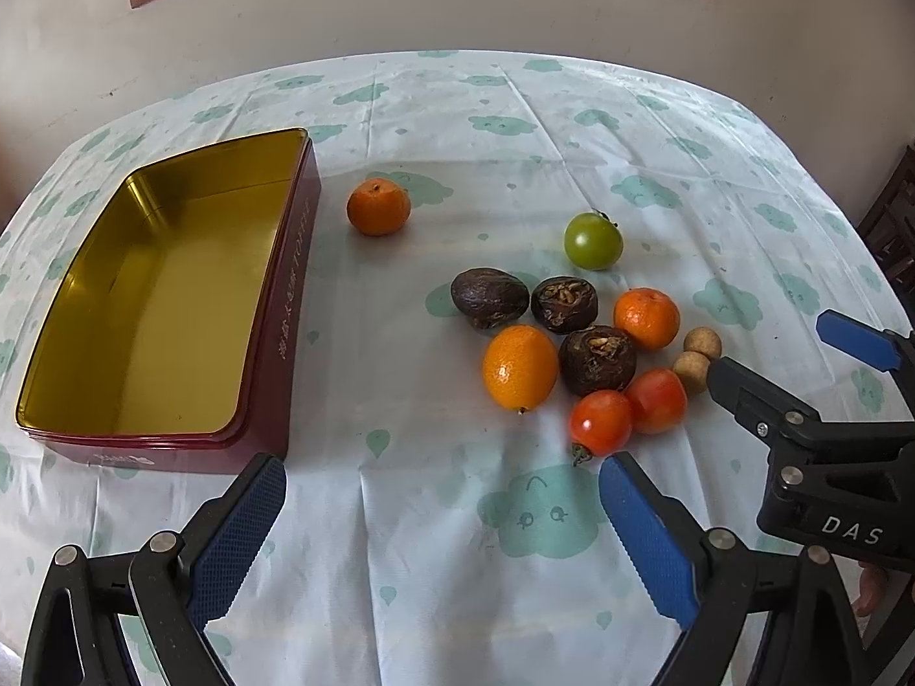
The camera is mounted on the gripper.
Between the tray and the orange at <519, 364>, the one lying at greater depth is the tray.
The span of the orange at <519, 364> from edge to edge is 3.4 cm.
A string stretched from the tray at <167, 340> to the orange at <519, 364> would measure 21.3 cm.
